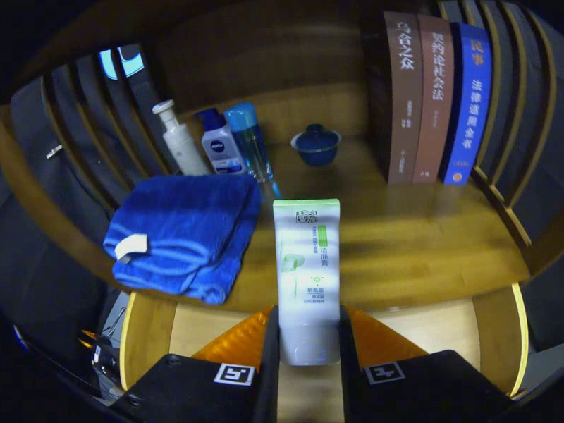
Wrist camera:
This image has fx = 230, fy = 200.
### Which object has the greater depth, the folded blue towel @ (181,235) or the small blue lidded cup @ (316,146)?
A. the folded blue towel B. the small blue lidded cup
B.

### what is distance of the dark-capped white bottle @ (220,143) to the camera
A. 0.68 m B. 0.17 m C. 0.34 m D. 1.38 m
C.

### please estimate depth for the open drawer @ (446,322)
A. 0.33 m B. 0.23 m
B.

### Looking at this photo, is the wooden countertop @ (418,245) farther from the camera than the white pump bottle @ (179,139)?
A. Yes B. No
B.

